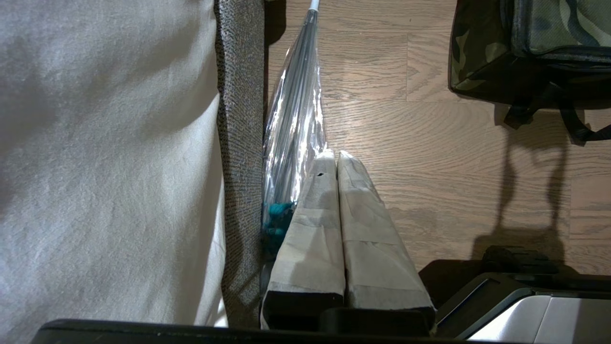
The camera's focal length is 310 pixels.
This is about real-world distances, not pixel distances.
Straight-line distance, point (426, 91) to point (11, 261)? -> Approximately 61.4 centimetres
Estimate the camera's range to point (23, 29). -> Approximately 8.7 centimetres
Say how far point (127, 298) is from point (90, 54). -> Approximately 9.6 centimetres
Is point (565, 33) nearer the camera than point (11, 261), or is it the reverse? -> Point (11, 261)
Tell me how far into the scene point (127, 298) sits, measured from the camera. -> Approximately 12.6 centimetres
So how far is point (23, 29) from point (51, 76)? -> Approximately 1.4 centimetres
